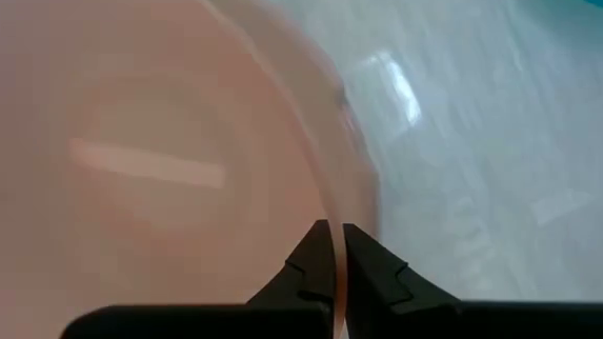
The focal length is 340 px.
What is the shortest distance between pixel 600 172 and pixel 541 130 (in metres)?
0.039

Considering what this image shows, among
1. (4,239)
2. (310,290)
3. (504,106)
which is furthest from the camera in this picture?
(504,106)

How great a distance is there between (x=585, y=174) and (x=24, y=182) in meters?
0.286

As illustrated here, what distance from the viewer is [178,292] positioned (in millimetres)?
147

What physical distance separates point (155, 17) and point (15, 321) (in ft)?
0.449

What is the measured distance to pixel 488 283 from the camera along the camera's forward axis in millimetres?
201

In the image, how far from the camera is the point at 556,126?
0.196m

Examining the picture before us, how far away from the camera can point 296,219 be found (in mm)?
139

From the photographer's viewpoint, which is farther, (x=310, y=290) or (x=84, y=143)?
(x=84, y=143)

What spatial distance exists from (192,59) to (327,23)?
0.111 metres

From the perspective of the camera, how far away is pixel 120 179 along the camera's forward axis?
151 millimetres

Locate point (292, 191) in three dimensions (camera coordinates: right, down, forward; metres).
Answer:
(-0.004, 0.009, 0.141)

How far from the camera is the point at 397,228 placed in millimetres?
210

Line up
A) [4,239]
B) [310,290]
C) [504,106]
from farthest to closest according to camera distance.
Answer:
[504,106]
[4,239]
[310,290]

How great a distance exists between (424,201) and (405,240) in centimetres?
2.7

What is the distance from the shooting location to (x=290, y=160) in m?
0.141

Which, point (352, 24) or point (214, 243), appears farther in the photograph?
point (352, 24)

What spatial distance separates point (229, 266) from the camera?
146 millimetres

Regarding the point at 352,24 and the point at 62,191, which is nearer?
the point at 62,191

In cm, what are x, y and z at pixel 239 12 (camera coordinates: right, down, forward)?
(-4.0, -10.0, 21.9)

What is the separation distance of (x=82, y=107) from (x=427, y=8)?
0.641 ft

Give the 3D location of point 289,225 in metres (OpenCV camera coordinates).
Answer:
(-0.005, 0.023, 0.140)

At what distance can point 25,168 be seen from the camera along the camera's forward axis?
5.73 inches
